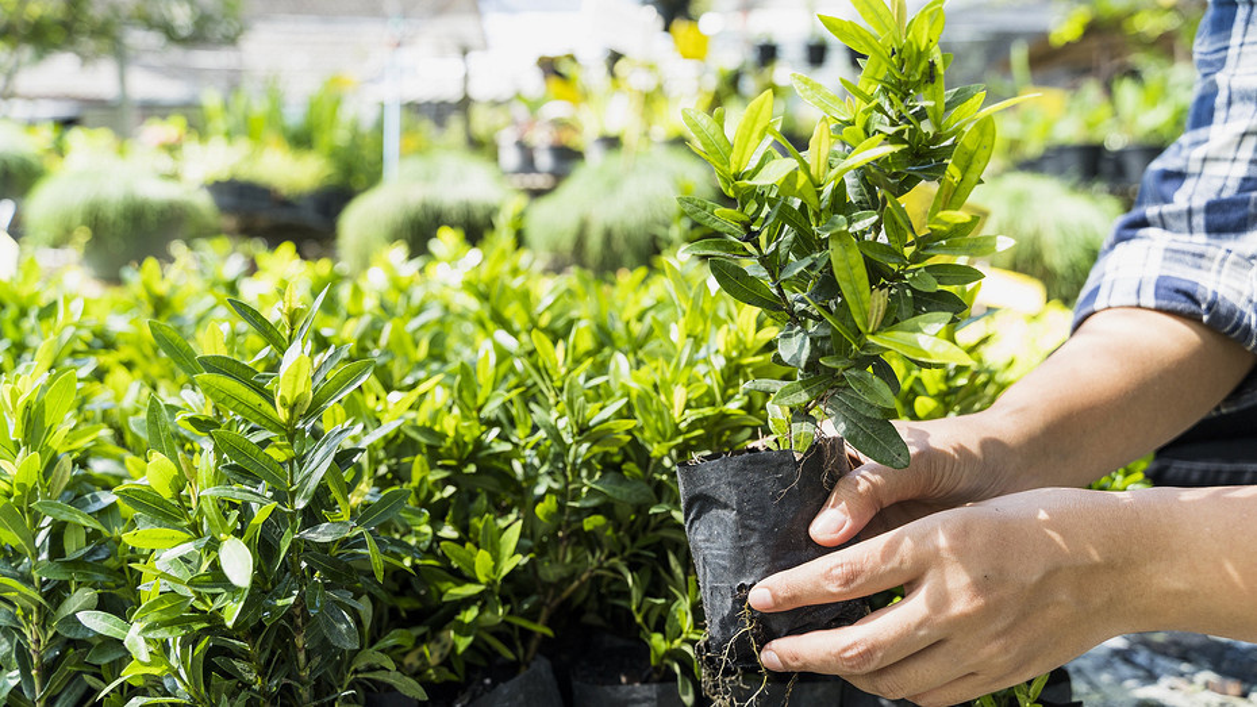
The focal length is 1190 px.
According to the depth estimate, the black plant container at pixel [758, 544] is 23.1 in from the camera.
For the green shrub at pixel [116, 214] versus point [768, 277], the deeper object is the green shrub at pixel [116, 214].
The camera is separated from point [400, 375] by 32.4 in.
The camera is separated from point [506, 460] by 29.0 in.
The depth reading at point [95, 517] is 25.6 in.
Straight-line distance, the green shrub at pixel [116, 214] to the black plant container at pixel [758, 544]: 111.4 in.
